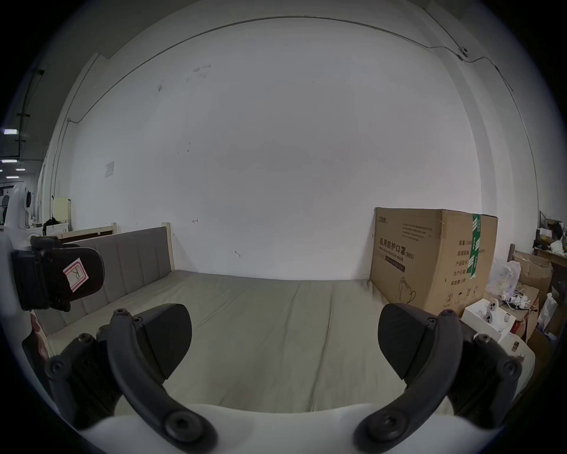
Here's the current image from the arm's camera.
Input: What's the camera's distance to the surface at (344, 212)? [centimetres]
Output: Roughly 103.9 centimetres.
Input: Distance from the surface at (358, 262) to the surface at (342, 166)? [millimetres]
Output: I get 653 millimetres.
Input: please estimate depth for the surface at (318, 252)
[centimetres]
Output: That's 108.0 centimetres.
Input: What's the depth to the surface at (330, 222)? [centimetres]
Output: Its depth is about 105.3 centimetres.
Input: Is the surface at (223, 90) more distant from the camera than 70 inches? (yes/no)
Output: no
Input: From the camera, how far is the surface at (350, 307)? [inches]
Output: Roughly 28.7 inches from the viewpoint.
